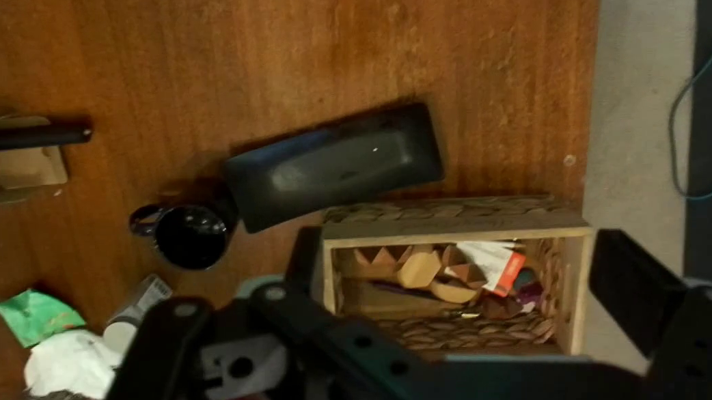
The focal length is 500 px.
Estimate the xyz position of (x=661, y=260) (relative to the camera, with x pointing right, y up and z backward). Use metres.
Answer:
(0.940, -0.186, -1.535)

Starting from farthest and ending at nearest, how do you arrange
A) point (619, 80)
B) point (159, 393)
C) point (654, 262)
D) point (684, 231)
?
point (684, 231) > point (619, 80) > point (654, 262) > point (159, 393)

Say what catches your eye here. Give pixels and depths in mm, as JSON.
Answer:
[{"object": "pale wooden hexagon", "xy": [419, 270], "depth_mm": 638}, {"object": "white-and-orange packet", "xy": [494, 263], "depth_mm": 642}, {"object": "black rectangular tray", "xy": [337, 163], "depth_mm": 606}, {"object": "woven-sided wooden basket", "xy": [447, 221], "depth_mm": 565}]

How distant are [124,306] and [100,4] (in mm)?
346

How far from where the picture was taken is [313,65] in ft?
1.934

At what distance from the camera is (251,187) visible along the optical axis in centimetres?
60.4

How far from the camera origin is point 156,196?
64.0 centimetres

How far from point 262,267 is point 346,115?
23.3 centimetres

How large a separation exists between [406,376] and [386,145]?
520 mm

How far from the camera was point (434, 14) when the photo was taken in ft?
1.879

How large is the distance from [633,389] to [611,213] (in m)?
1.567

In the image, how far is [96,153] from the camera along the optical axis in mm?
618

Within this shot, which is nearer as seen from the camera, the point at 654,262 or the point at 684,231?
the point at 654,262

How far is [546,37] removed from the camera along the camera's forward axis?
1.919ft

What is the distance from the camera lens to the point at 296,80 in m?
0.595

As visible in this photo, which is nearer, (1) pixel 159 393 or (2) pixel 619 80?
(1) pixel 159 393

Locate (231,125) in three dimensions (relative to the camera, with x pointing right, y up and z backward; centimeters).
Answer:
(-15.2, 9.1, -61.1)

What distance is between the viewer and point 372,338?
9.3 centimetres
